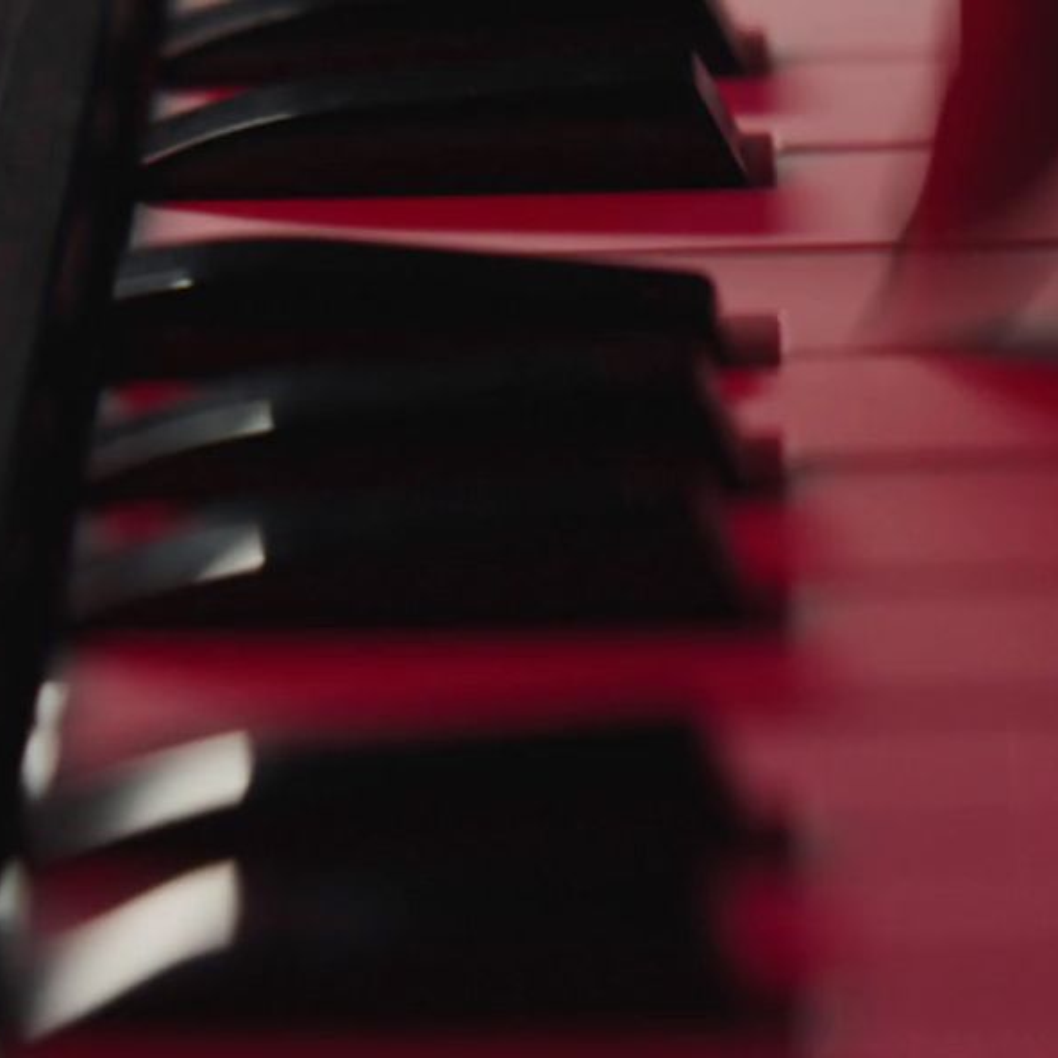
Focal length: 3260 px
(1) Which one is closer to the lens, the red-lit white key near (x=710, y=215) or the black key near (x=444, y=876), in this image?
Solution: The black key is closer.
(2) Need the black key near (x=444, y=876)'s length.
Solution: My estimate is 7.8 centimetres.
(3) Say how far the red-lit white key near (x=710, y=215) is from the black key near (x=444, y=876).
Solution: approx 12.2 centimetres
